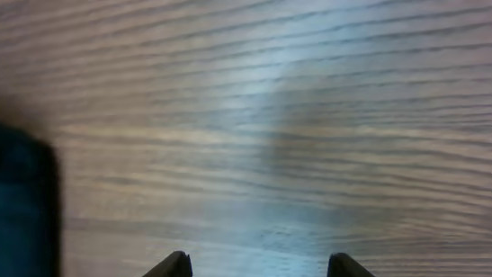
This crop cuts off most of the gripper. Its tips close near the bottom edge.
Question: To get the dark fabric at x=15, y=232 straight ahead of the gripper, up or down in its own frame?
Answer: down

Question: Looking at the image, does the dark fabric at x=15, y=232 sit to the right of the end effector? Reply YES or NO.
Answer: NO

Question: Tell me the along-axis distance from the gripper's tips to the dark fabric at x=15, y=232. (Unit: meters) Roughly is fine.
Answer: 0.10 meters

